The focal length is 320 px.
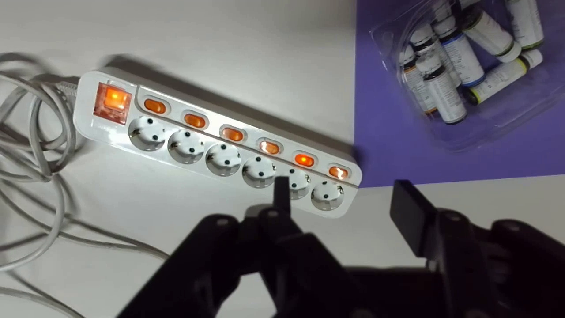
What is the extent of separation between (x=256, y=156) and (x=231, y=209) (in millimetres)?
100

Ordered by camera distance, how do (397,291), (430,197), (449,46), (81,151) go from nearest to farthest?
1. (397,291)
2. (449,46)
3. (81,151)
4. (430,197)

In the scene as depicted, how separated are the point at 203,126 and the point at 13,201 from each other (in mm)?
277

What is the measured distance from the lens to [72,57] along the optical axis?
349 millimetres

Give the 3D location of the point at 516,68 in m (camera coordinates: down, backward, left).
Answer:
(-0.097, -0.342, -0.245)

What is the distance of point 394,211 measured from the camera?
6.46 inches

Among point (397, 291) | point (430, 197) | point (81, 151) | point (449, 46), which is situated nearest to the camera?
point (397, 291)

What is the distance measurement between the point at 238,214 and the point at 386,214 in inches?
7.76

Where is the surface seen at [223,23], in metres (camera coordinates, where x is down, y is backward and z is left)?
(-0.144, -0.340, 0.064)

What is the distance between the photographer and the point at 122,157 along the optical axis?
1.285 feet

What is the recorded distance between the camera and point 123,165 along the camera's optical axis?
1.298 feet

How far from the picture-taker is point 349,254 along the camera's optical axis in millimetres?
456

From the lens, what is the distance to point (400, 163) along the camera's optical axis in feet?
1.328

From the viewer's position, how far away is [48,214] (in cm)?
41.6

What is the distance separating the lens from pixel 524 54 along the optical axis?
0.342 metres

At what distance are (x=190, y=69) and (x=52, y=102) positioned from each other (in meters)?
0.150

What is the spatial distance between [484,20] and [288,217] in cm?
31.0

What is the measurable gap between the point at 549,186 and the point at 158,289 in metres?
0.513

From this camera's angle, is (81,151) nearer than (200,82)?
No

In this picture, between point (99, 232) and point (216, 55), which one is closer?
point (216, 55)

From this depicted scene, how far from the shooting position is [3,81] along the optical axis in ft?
1.159

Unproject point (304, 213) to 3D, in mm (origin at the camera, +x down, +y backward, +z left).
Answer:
(69, -427, -27)
